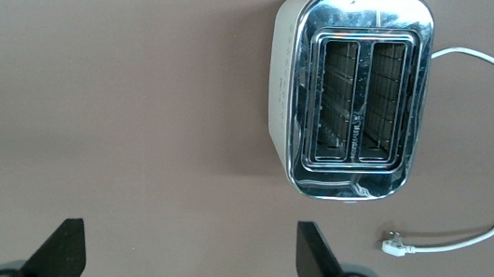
- the toaster at (351, 107) z-depth (millimetres): 408
- left/right shift for the toaster at (351, 107) (millimetres; use signs: + is right): 165
- gripper line to the toaster at (351, 107), vertical (wrist cam) (millimetres; positive means up): 21
